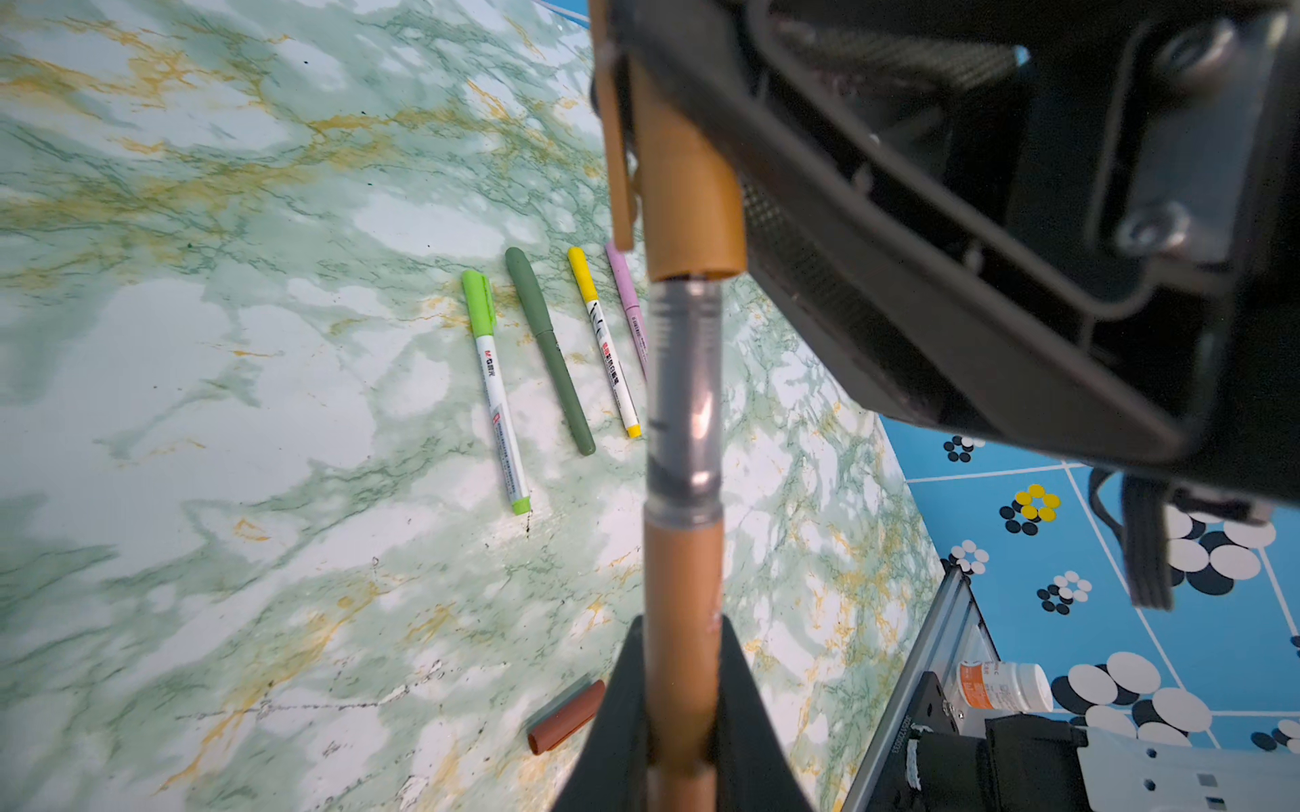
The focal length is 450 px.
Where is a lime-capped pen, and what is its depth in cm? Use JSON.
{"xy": [476, 283], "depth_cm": 27.6}
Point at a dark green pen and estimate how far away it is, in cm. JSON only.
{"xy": [516, 263], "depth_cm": 30.1}
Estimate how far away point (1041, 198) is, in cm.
6.3
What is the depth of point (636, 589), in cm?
29.1
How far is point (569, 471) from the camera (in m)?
0.287
